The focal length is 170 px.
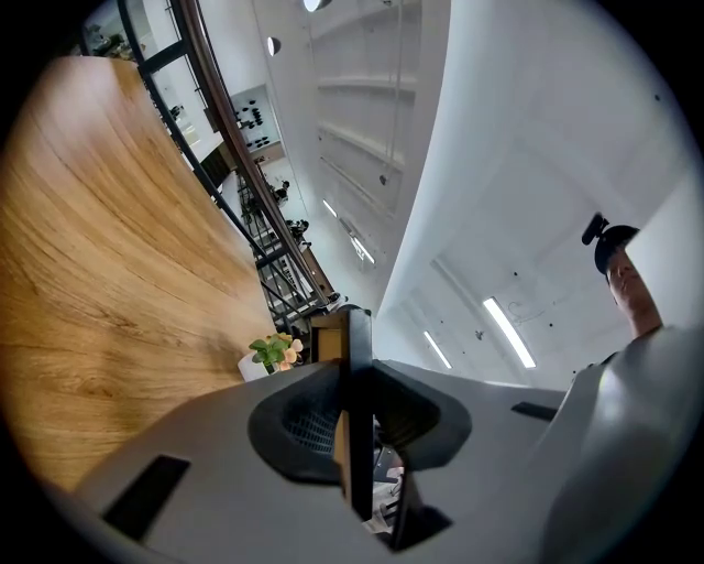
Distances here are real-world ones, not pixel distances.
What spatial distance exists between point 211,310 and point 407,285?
14.018 feet

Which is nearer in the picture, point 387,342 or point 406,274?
point 406,274

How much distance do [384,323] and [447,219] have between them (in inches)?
160.81

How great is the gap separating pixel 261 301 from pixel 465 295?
361.4 centimetres

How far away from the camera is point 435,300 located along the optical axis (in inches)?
163.09

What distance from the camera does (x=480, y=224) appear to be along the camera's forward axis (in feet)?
7.242

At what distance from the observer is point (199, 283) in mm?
312

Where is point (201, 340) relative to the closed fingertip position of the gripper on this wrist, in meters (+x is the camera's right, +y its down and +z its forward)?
(-0.298, 0.064, 0.135)

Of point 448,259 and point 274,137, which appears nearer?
point 448,259

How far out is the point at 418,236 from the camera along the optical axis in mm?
2188

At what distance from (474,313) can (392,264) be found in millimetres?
2197

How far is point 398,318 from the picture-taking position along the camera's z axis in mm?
5659

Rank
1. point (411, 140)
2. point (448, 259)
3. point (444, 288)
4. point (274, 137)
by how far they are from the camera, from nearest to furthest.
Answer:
point (411, 140) < point (448, 259) < point (444, 288) < point (274, 137)

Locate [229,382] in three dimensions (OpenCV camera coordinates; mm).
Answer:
(-246, 205, 256)

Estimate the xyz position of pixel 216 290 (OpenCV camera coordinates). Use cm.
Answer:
(-36.6, 2.7, 37.3)

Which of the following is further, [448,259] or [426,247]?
[448,259]

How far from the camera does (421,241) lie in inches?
96.45

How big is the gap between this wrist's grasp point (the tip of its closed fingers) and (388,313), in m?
5.826

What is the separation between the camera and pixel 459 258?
2955 millimetres

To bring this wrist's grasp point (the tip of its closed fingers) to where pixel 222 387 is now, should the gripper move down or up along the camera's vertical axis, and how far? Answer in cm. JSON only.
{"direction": "down", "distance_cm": 14.8}

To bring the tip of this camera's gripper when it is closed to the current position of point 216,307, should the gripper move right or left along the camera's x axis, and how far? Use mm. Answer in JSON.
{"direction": "left", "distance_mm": 345}

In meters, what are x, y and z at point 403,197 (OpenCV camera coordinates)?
(0.517, -0.841, 1.551)

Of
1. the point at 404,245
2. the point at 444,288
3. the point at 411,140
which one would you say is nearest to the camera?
the point at 411,140

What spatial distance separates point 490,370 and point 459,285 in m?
2.410

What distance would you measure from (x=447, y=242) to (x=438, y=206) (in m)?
1.412

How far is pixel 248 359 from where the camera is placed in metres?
0.314

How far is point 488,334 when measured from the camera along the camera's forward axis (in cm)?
281.4
